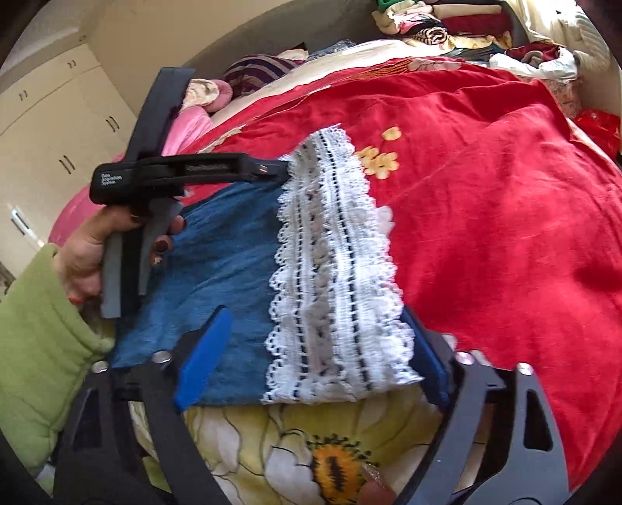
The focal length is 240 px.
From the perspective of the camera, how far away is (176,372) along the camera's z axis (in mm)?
63

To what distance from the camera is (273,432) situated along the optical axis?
93 mm

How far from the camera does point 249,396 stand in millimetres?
99

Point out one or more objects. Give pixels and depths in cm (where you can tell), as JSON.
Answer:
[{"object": "pants", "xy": [233, 268], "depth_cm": 16.8}, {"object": "green sleeve", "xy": [35, 349]}, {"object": "lace hem", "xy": [334, 272]}]

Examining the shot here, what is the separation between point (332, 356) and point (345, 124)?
257 millimetres

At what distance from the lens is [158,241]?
16.4 centimetres

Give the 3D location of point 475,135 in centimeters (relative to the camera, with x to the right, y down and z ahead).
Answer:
(14.4, -9.9, 15.6)

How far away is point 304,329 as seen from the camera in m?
0.107

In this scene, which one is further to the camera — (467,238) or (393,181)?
(393,181)

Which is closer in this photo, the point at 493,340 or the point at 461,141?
the point at 493,340

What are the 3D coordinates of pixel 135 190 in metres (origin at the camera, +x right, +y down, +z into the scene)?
(-0.116, -0.038, 0.124)

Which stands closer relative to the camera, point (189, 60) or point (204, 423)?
point (204, 423)

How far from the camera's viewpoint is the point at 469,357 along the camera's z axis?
64 mm

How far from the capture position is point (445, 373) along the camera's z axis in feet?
0.203

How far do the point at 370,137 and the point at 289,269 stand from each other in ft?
0.474

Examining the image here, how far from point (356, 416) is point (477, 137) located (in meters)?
0.209

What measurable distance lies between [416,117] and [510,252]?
15.9 cm

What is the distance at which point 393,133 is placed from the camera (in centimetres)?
18.7
